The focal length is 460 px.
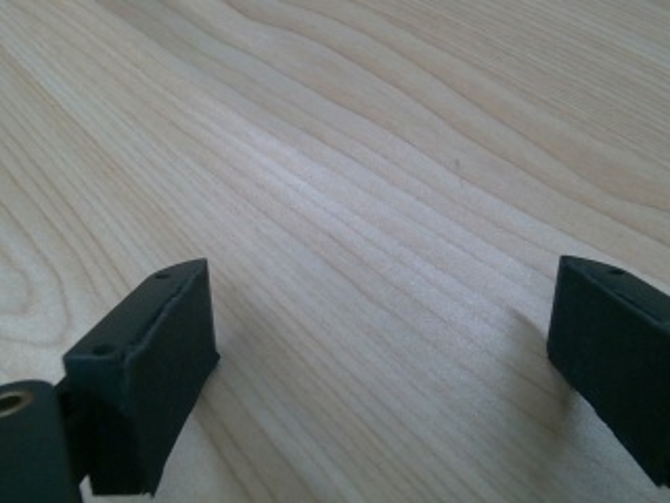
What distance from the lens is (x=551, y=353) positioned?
0.101 m

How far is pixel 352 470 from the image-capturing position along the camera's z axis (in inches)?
3.61

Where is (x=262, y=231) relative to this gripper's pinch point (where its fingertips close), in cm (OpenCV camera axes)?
(-3.0, -1.2, 0.7)

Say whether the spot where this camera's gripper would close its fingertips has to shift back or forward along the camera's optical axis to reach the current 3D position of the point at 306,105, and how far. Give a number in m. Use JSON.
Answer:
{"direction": "forward", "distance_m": 0.029}

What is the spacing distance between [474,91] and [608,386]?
102 mm

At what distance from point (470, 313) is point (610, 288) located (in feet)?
0.127

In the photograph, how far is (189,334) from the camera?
0.079 metres

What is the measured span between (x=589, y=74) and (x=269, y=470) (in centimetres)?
15.1

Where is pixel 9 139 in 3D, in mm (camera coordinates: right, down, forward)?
(-97, -34, 137)

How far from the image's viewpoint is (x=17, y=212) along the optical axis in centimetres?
12.4

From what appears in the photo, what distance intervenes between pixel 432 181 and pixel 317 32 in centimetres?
7.4

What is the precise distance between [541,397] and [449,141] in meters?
0.074

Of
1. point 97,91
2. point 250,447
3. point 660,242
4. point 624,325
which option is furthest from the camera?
point 97,91

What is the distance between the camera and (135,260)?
0.380 ft

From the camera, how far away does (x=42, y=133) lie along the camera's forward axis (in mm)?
138

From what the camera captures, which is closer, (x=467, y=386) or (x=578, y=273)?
(x=578, y=273)

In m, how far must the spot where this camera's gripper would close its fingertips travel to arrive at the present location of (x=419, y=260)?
0.012

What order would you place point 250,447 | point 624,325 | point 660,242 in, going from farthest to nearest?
point 660,242
point 250,447
point 624,325

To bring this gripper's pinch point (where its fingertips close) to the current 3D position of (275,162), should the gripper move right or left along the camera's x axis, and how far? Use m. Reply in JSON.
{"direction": "left", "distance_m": 0.028}

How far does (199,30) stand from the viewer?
161 millimetres

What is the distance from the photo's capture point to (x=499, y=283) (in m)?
0.111

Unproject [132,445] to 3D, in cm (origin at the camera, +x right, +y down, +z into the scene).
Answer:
(-2.7, 2.6, 6.2)

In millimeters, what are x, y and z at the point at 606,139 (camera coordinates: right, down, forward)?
(80, -33, 133)

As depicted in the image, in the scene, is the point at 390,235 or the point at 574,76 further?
the point at 574,76

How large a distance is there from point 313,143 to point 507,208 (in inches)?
2.28

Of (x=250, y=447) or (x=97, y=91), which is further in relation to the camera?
(x=97, y=91)

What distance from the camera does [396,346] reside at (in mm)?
104
